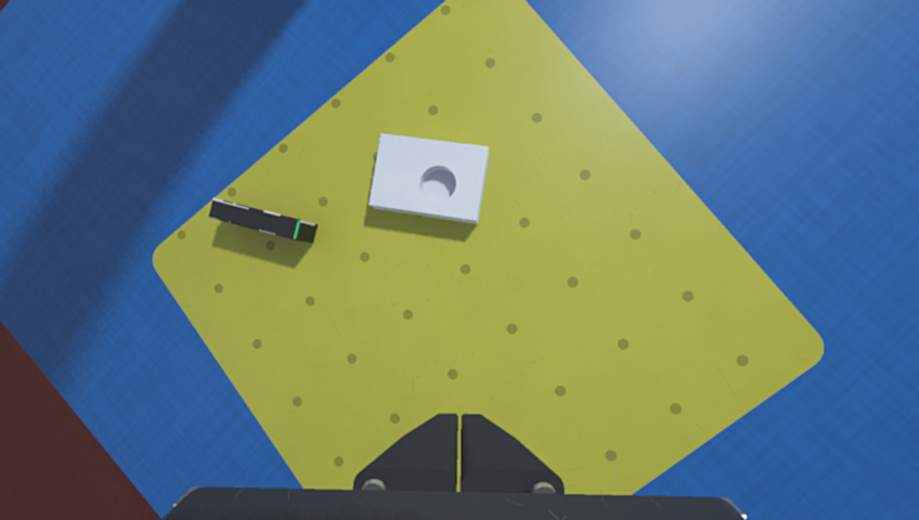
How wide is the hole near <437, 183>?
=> 0.021 meters
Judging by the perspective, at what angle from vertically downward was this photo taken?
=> 7 degrees
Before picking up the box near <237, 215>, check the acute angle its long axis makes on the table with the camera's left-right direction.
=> 14 degrees
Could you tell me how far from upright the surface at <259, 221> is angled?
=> 90 degrees
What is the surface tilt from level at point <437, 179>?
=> 0 degrees
